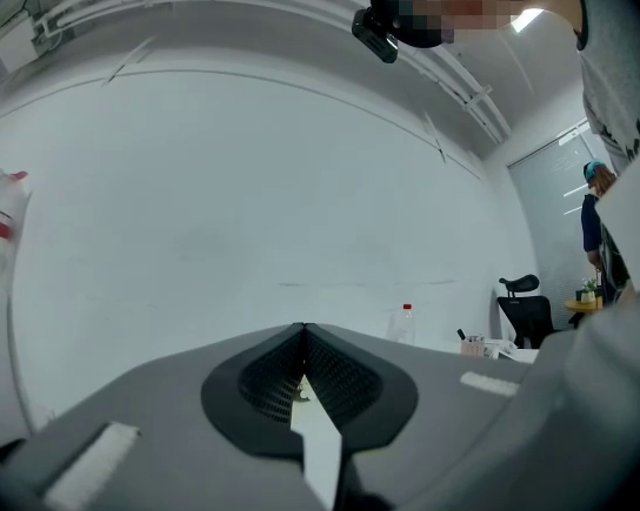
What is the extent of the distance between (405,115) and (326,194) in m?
1.27

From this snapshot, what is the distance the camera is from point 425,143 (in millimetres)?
1112

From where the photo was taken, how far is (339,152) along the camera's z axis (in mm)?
743

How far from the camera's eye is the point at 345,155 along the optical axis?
0.75 m

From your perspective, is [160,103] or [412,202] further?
[412,202]

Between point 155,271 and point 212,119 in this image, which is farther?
point 212,119

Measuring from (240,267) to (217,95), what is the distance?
80.1 cm

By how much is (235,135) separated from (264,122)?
0.15 m

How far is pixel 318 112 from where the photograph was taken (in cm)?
74.7

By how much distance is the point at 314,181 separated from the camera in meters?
0.66

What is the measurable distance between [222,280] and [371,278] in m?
0.53

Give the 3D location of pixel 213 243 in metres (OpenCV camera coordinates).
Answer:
(-0.321, -0.033, 0.480)

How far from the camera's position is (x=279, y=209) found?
58.5cm

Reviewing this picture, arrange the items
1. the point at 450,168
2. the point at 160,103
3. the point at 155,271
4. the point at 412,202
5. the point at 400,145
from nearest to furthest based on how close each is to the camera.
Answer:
the point at 155,271, the point at 160,103, the point at 412,202, the point at 400,145, the point at 450,168

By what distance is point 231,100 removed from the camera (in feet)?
1.87

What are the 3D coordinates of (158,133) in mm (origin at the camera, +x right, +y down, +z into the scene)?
(-613, -467, 425)

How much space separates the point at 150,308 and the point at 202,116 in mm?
746

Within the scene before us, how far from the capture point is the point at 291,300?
0.55 m

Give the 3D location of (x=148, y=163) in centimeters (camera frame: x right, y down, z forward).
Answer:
(-59.3, -31.5, 40.6)

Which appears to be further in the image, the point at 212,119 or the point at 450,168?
the point at 450,168

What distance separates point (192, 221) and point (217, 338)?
0.36 m

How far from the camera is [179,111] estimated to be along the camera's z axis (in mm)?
466

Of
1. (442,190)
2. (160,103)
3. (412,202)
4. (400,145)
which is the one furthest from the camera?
(442,190)
